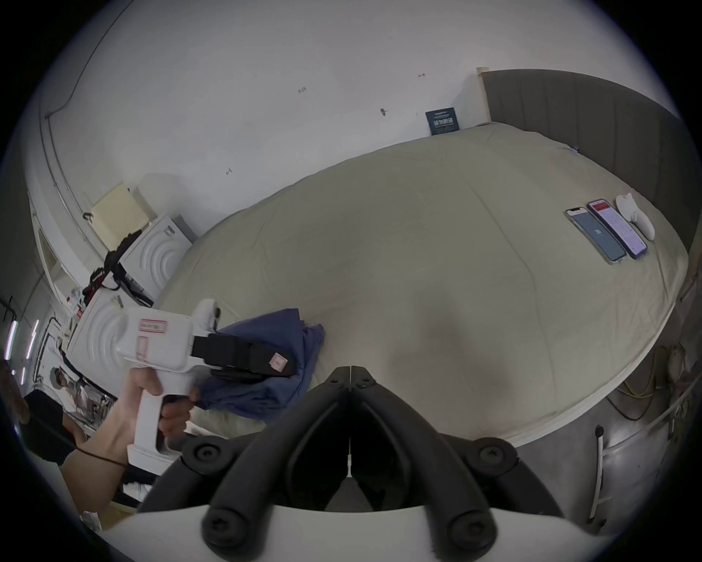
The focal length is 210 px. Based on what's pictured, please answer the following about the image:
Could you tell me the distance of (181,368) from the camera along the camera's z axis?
0.159m

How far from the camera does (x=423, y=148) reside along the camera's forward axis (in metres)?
0.679

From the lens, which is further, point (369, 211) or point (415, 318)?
point (369, 211)

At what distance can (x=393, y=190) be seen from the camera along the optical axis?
0.494 m

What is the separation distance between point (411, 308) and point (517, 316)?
13.9cm

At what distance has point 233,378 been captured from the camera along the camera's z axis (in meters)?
0.200

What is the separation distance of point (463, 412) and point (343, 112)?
48.38 inches

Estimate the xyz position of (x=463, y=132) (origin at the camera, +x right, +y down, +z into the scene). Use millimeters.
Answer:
(522, -687, 708)

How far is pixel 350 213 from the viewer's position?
488 mm

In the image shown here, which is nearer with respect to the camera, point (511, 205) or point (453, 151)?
point (511, 205)

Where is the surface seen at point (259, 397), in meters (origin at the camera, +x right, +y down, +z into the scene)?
(-0.115, 0.144, 0.217)

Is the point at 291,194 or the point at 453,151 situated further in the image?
the point at 291,194

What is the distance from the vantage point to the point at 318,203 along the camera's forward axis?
0.626 m

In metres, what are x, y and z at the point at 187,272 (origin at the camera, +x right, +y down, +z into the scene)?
(-0.794, -0.045, 0.799)

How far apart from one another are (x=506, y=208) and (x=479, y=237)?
0.356ft

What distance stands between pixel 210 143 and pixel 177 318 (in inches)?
51.94

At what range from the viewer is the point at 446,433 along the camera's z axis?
153mm

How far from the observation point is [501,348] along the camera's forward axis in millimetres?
182

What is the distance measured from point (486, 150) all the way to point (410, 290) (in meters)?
0.594

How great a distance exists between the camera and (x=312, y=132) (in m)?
0.922

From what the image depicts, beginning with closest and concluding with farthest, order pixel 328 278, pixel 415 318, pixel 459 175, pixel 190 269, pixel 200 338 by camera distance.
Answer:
pixel 200 338 → pixel 415 318 → pixel 328 278 → pixel 459 175 → pixel 190 269

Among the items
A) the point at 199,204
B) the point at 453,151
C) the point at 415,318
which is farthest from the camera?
the point at 199,204

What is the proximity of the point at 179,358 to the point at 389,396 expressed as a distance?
216mm
